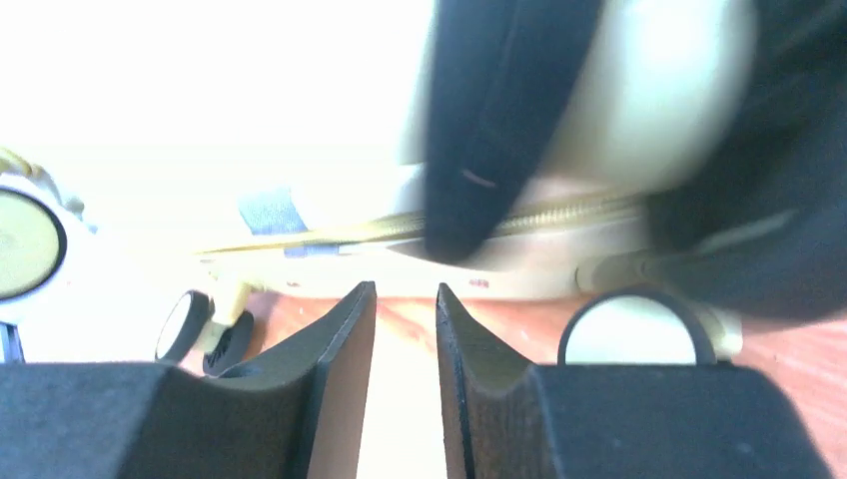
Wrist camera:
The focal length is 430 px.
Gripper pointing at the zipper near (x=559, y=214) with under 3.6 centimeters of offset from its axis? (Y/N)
N.
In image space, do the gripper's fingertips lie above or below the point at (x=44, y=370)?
Above.
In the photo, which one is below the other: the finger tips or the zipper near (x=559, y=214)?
The finger tips.
